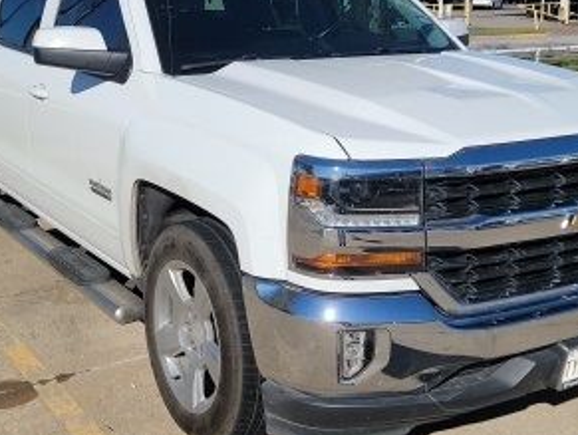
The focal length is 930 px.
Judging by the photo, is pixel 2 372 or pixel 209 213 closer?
pixel 209 213

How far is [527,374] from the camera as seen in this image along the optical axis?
10.1 ft

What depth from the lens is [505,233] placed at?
117 inches

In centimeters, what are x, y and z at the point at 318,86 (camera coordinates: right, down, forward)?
(11, -49, 349)

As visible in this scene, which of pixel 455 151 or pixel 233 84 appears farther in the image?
pixel 233 84

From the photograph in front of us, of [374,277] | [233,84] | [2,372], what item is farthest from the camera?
[2,372]

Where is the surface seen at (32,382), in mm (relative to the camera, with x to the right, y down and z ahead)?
(-1144, 734, 4228)

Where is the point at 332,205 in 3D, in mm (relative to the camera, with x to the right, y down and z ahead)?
(134, -37, 2854)

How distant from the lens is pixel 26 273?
5.67 metres

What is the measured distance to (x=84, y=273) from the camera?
4.30m

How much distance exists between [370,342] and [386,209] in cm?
41

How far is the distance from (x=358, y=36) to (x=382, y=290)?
195 centimetres

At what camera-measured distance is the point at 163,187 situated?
11.5 ft

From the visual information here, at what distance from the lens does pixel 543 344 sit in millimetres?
3115

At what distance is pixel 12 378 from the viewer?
4.26 meters

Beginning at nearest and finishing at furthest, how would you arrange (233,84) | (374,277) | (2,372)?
(374,277) → (233,84) → (2,372)

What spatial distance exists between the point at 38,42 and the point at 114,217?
79 cm

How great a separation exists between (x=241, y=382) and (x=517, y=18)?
172 ft

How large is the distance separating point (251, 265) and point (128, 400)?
4.38 ft

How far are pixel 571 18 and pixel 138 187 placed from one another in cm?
5314

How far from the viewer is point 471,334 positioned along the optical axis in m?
2.94

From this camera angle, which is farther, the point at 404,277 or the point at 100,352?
the point at 100,352

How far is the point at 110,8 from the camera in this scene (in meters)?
4.29
